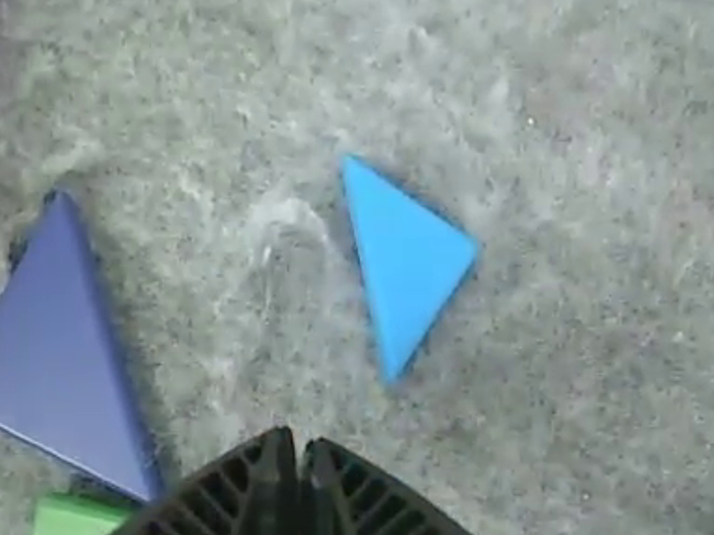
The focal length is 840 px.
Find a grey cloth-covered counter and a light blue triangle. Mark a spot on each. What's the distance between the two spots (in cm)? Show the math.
Grey cloth-covered counter: at (679, 101), depth ≈ 18.9 cm
Light blue triangle: at (403, 260), depth ≈ 17.5 cm
Offset in the image plane ≈ 7.2 cm
Depth offset = 18.9 - 17.5 = 1.4 cm
Distance = √(offset in the image plane² + depth offset²) = √(7.2² + 1.4²) = 7.3 cm
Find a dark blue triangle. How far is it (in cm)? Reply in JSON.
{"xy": [54, 353], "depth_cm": 16.9}
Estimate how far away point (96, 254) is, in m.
0.178
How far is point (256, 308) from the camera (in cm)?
17.9
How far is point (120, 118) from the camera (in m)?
0.181
